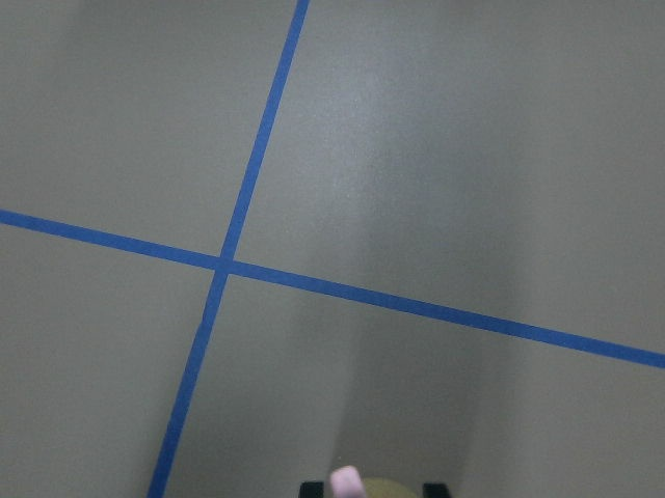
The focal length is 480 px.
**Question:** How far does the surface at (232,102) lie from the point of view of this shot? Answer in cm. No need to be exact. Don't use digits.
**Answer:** thirty-nine centimetres

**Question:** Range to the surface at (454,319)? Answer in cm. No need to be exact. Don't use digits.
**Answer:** thirty-four centimetres

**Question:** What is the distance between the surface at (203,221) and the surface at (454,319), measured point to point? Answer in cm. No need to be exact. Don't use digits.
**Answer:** twenty centimetres

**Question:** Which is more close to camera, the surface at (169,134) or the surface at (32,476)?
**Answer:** the surface at (32,476)

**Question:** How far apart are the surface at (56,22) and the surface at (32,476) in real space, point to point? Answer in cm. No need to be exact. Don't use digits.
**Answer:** thirty-six centimetres

